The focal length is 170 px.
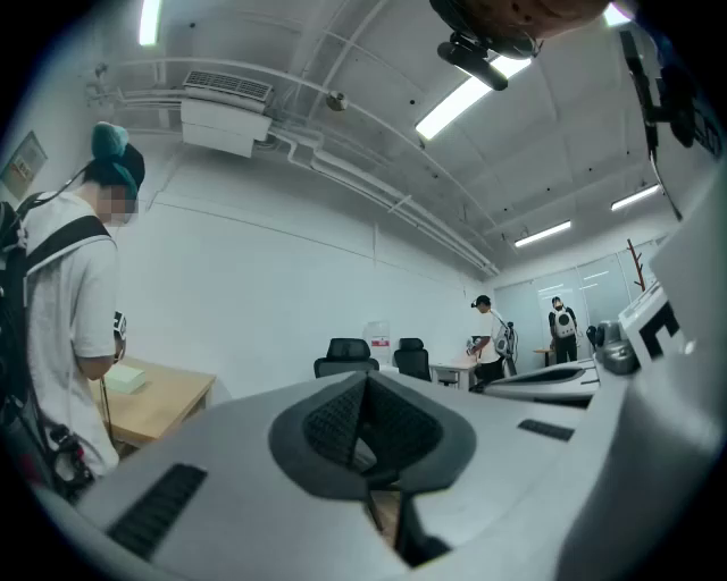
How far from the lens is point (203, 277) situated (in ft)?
3.60

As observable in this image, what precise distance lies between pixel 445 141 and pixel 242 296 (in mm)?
3029

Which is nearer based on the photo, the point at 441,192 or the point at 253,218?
the point at 253,218

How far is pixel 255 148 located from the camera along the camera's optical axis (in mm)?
1336

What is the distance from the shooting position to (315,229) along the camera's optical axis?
5.736ft

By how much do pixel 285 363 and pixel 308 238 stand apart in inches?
47.76

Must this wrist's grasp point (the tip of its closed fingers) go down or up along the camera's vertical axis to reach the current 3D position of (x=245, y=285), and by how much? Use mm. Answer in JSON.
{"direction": "up", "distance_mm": 91}

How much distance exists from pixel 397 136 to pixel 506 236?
8.035ft

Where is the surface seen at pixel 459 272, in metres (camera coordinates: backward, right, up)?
(-3.273, 1.979, 0.350)

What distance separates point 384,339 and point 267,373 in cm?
108.2

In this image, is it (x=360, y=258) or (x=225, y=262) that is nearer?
(x=225, y=262)

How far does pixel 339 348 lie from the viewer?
4.010 feet

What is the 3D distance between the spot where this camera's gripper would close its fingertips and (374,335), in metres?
1.57

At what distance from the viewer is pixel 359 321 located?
1.78m

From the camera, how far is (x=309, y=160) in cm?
147.5

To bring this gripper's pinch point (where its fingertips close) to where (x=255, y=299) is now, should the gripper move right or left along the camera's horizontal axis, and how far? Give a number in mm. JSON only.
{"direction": "left", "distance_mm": 918}

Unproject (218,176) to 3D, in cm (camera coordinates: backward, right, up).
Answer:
(-126.2, -149.8, 117.6)

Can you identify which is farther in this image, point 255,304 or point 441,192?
point 441,192

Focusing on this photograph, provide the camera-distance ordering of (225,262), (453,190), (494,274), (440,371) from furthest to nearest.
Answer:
(494,274), (453,190), (440,371), (225,262)

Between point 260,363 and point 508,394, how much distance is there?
1543mm

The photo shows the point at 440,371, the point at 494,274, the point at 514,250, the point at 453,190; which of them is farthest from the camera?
the point at 494,274

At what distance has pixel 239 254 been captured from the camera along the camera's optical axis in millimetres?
1290

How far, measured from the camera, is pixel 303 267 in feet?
5.24

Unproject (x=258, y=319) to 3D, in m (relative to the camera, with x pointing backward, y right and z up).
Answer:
(-1.279, -0.868, -0.245)

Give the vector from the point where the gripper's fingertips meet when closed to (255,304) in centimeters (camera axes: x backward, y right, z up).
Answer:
(-118.0, -91.2, -7.1)

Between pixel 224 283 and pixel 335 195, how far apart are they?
161.3 cm

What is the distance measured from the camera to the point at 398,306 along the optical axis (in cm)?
211.6
